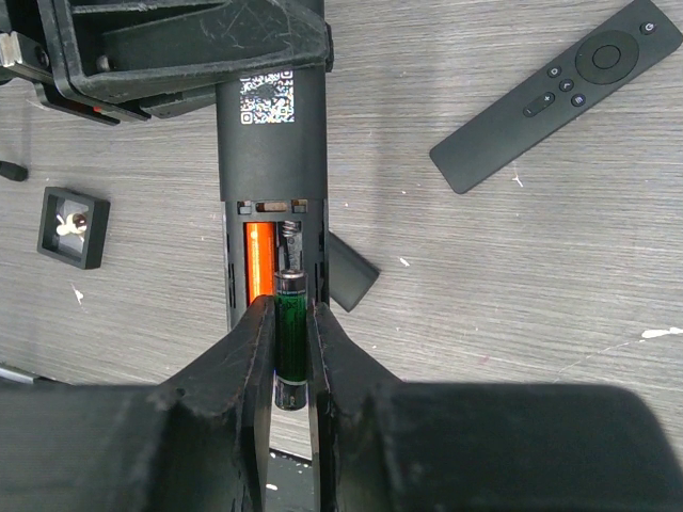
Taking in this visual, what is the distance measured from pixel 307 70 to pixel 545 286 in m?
0.24

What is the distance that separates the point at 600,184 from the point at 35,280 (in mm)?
531

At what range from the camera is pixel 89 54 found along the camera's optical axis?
0.455 ft

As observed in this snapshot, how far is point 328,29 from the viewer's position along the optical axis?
0.15 metres

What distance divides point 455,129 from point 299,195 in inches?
8.19

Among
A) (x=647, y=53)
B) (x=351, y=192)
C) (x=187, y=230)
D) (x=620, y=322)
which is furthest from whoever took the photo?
(x=187, y=230)

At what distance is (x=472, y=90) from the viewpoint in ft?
1.08

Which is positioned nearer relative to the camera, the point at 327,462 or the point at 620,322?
the point at 327,462

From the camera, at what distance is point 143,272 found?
42.8cm

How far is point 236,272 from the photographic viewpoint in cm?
17.0

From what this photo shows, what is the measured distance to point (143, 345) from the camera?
1.423 feet

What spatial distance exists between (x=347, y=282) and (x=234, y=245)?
0.20 metres

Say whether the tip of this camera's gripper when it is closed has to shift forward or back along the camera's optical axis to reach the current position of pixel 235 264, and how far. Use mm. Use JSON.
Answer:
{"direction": "forward", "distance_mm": 21}

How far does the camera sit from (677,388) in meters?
0.30

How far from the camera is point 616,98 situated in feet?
1.00

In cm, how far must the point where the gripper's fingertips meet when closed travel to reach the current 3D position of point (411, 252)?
21.3

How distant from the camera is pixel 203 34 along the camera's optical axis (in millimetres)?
149

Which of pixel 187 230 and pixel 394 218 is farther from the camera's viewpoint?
pixel 187 230

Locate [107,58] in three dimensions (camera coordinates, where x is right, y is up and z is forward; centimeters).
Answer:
(-7.7, 6.5, 14.4)

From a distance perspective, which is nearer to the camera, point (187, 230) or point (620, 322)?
point (620, 322)

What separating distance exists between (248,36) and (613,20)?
25.1cm

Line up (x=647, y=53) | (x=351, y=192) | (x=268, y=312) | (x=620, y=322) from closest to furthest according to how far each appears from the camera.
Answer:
(x=268, y=312), (x=647, y=53), (x=620, y=322), (x=351, y=192)

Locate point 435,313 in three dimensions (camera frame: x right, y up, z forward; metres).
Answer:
(0.068, -0.042, 0.347)

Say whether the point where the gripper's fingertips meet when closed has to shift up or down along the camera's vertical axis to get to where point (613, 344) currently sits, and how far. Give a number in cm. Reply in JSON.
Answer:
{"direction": "down", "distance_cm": 4.0}

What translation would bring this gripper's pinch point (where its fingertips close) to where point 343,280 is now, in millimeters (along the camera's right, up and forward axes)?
(17, -1, 210)

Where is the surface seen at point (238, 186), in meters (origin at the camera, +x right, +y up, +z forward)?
(-0.037, 0.025, 0.163)

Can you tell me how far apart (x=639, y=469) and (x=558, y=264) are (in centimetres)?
31.3
